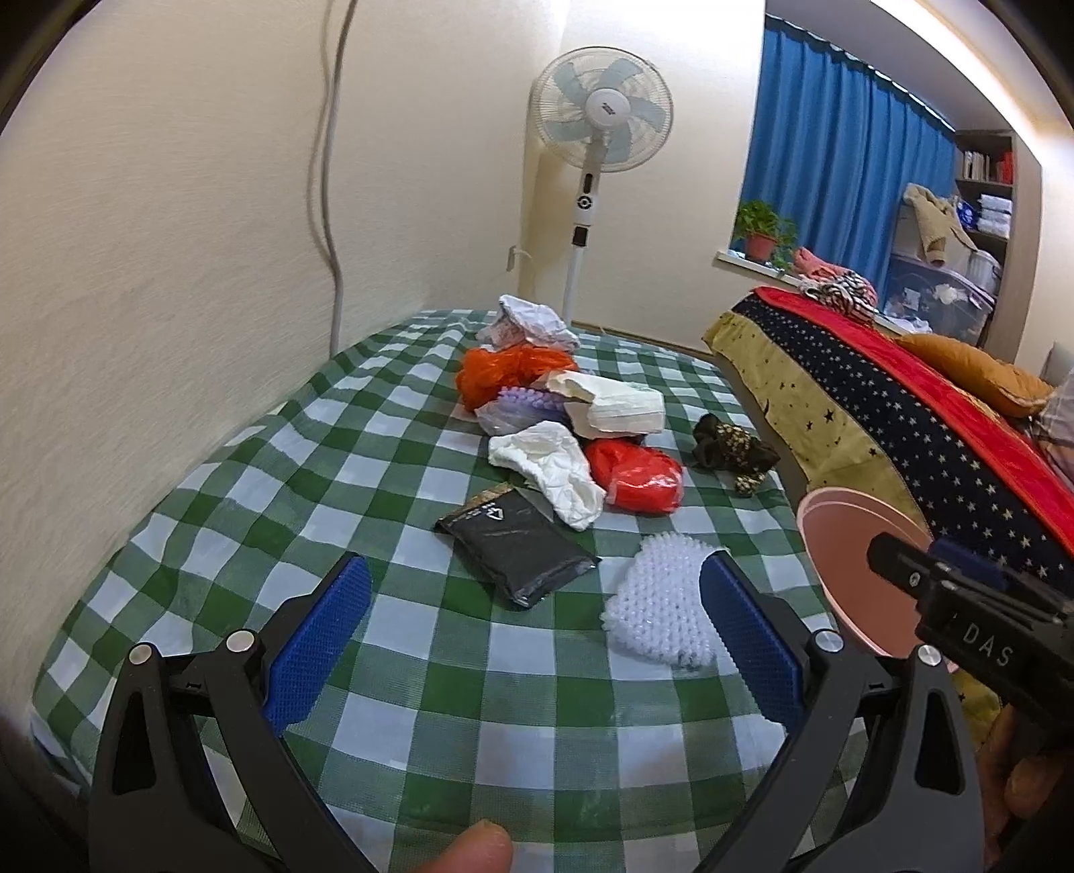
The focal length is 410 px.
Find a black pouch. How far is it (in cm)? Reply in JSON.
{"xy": [515, 553], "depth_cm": 23.8}
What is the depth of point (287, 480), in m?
0.240
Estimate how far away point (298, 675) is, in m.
0.063
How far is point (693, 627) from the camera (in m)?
0.194
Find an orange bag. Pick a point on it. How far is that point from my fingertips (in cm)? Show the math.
Where the fingertips would meet: at (536, 546), depth ≈ 13.1 cm
Orange bag: at (501, 373), depth ≈ 32.5 cm
Ahead = object depth - fingertip depth = 32.5 - 13.1 = 19.4 cm
Right of the fingertips ≈ -2.8 cm
Down from the fingertips ≈ -8.6 cm
Straight-line distance = √(ahead² + right² + down²) = √(19.4² + (-2.8)² + (-8.6)²) = 21.4 cm
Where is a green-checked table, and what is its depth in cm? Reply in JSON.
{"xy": [376, 726], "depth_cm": 13.8}
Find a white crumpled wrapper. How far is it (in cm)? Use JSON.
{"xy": [554, 464], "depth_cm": 29.6}
